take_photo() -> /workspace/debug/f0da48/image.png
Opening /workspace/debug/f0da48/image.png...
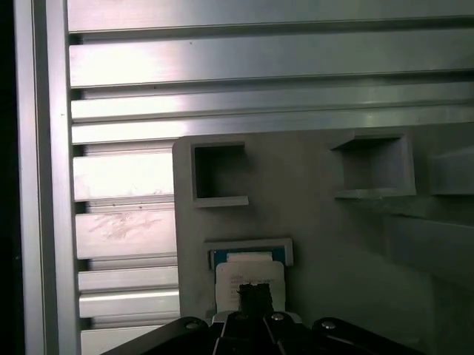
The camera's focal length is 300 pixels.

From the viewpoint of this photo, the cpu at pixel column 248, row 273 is 0.18 m away.
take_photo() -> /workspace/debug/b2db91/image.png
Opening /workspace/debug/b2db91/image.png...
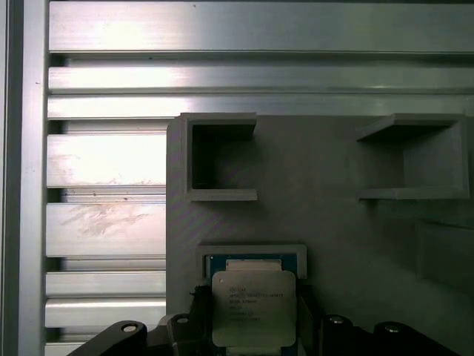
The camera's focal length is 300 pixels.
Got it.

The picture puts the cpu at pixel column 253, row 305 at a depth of 0.14 m.
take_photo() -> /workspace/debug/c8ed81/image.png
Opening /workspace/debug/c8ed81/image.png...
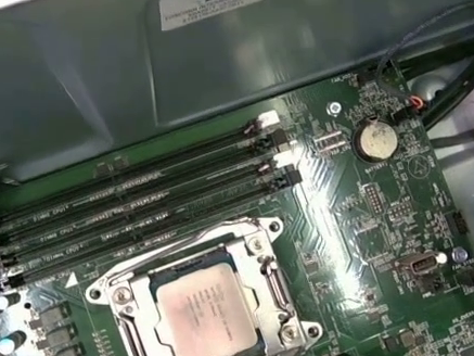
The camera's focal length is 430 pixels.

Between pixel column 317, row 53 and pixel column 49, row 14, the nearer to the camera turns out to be pixel column 49, row 14.
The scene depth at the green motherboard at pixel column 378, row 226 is 0.23 m.
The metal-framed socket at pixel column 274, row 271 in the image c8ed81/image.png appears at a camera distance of 0.21 m.
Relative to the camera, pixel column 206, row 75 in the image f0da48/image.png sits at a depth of 0.21 m.
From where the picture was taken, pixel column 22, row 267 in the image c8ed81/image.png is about 0.19 m away.
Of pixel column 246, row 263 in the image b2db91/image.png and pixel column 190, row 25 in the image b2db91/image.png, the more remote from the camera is pixel column 190, row 25 in the image b2db91/image.png.
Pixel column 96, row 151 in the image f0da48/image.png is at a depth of 0.21 m.
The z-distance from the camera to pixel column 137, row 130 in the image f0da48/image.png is 0.21 m.
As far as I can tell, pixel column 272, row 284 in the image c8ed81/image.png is 0.21 m from the camera.
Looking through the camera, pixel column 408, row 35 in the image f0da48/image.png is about 0.21 m away.
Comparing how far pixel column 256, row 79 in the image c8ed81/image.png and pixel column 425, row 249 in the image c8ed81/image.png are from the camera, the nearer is pixel column 256, row 79 in the image c8ed81/image.png.
